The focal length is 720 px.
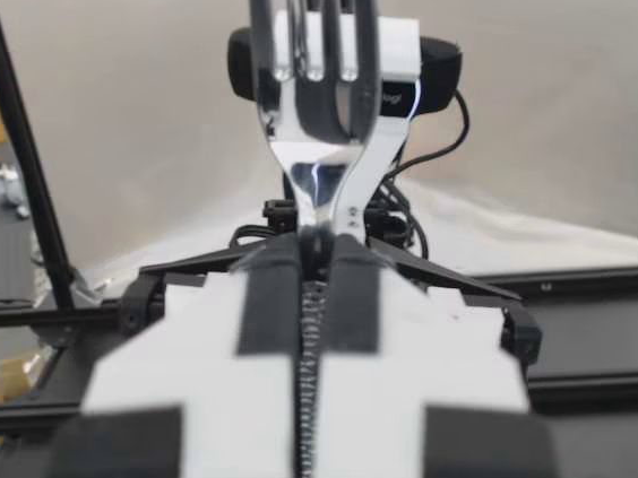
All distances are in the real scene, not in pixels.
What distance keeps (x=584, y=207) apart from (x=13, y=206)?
101.72 inches

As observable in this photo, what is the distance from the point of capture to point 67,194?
30.22 inches

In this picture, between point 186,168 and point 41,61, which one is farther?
point 186,168

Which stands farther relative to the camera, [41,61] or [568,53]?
[568,53]

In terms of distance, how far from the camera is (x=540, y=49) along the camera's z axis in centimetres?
80.5

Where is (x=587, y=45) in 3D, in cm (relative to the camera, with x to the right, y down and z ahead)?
(28.9, -20.9, 78.7)

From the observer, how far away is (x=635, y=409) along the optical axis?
2.014ft

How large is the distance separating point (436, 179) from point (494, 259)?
0.534 ft

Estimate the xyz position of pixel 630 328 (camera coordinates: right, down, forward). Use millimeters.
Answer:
(308, 89, 715)

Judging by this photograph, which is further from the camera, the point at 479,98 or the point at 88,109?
the point at 479,98

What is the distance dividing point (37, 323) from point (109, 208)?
0.496 ft

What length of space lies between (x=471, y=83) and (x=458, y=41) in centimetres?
5.3

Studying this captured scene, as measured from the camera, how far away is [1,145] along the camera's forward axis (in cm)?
366.2

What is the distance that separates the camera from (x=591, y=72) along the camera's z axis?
80.2 centimetres

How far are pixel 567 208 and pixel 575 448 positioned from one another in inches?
15.61

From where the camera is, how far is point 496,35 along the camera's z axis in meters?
0.81

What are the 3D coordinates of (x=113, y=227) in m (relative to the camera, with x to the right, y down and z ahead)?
(-0.233, -0.013, 0.816)

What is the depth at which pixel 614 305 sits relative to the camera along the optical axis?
29.57 inches

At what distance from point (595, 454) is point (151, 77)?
560 mm

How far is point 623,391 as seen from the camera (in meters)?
0.62

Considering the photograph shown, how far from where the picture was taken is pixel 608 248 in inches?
33.67
